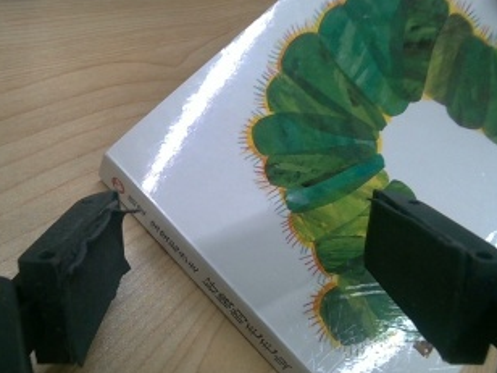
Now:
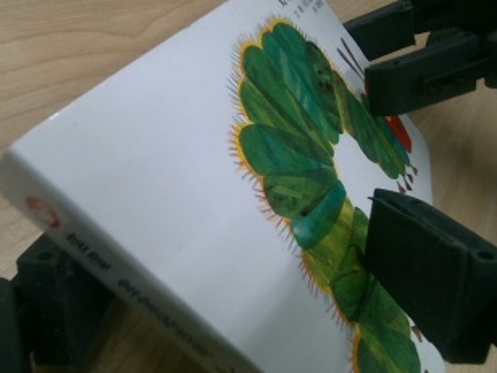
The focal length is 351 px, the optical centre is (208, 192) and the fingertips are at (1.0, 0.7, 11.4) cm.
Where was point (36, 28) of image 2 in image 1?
[93, 59]
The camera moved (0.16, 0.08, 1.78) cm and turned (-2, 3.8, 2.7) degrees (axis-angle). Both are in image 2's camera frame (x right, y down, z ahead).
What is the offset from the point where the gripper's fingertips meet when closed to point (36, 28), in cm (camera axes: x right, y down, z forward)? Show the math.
Same point in image 1: (93, 59)
Lens distortion: small
With the camera's turn undone = (93, 59) rotated by (2, -3.8, -2.7) degrees = (58, 48)
Shift in x = 58 − 36 = 22 px
Pixels from centre = 58 − 208 = -150 px
Depth = (focal length × move right − pixels from centre × move ahead) ÷ shift = (351 × 0.16 − (-150) × 1.78) ÷ 22 = (56.16 − (-267)) ÷ 22 = 323.16 ÷ 22 = 14.7 cm
Right of the camera = (x − centre x) × depth ÷ focal length = (36 − 208) × 14.7 ÷ 351 = -7.2 cm
Down from the camera = (y − centre y) × depth ÷ focal length = (28 − 192) × 14.7 ÷ 351 = -6.9 cm
Offset = (right, down, depth) − fingertips = (-7.2, -6.9, 14.7) − (1.0, 0.7, 11.4) = (-8.2, -7.6, 3.3) cm
Between the fingers? no
